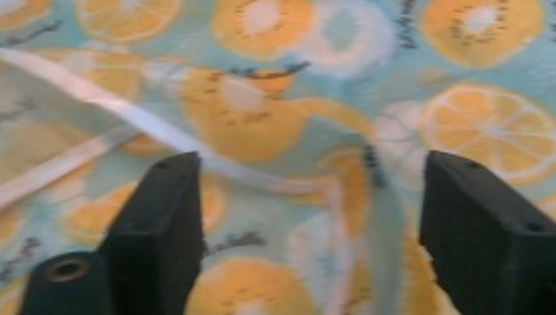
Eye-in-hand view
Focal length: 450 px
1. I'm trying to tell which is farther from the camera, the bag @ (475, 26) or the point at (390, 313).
The bag @ (475, 26)
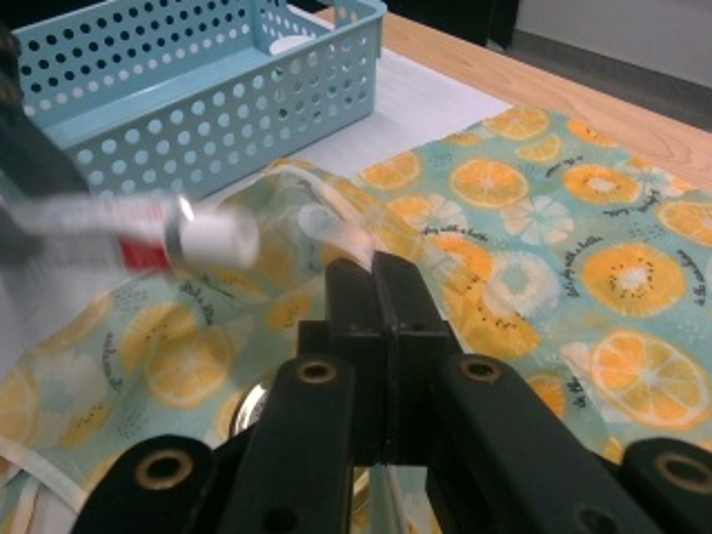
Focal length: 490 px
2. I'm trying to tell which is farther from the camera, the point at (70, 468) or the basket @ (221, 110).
The basket @ (221, 110)
